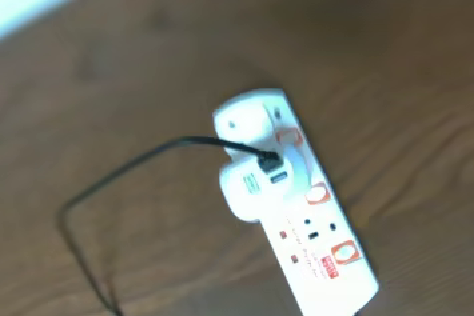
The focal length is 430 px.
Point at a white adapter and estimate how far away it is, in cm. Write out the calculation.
Position in the image: (279, 195)
Endpoints: (261, 223), (331, 188)
Size in the image = √((331 - 261)² + (223 - 188)²) = 78 px
Physical size ≈ 6.7 cm
Distance from the camera = focal length · physical size / size in the image = 430 · 6.7 / 78 = 36.9 cm
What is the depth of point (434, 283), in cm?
36.1
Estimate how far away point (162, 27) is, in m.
0.444
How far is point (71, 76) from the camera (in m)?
0.461
